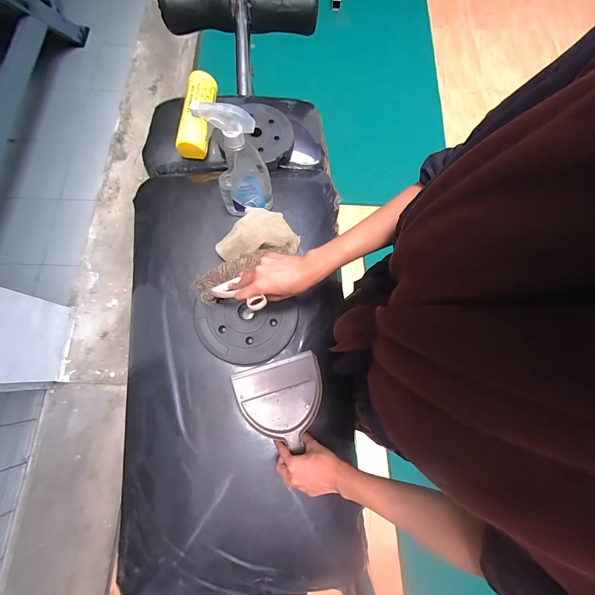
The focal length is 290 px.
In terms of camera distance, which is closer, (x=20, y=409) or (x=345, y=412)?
(x=345, y=412)

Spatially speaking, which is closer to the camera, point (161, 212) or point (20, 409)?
point (161, 212)

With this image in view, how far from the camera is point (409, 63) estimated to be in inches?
58.02

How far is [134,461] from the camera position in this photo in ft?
1.753

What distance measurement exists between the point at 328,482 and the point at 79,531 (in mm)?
1104

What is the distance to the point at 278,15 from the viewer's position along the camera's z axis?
84.2cm

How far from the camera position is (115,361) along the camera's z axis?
3.557 ft

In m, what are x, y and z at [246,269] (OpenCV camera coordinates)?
(-0.089, -0.049, 0.504)

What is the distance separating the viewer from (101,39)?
4.913 feet

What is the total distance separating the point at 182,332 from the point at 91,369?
0.778 meters

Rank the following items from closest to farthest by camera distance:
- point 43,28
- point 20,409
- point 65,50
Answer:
point 20,409 < point 43,28 < point 65,50

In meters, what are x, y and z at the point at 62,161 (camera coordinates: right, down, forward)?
(-1.258, -0.726, 1.542)

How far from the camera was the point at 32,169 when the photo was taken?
146.6cm

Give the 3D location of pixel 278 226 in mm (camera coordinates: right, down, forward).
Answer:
(-35, -135, 546)

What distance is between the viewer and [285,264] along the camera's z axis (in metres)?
0.411

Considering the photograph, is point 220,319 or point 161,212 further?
point 161,212

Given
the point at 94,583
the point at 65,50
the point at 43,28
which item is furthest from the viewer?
the point at 65,50

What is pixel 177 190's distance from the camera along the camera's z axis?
60.5cm

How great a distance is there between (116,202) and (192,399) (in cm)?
108.9

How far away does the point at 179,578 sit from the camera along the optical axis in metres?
0.506

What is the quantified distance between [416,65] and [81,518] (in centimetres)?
242.0

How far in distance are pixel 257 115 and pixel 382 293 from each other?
0.495 meters

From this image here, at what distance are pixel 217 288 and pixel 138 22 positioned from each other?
5.935 ft
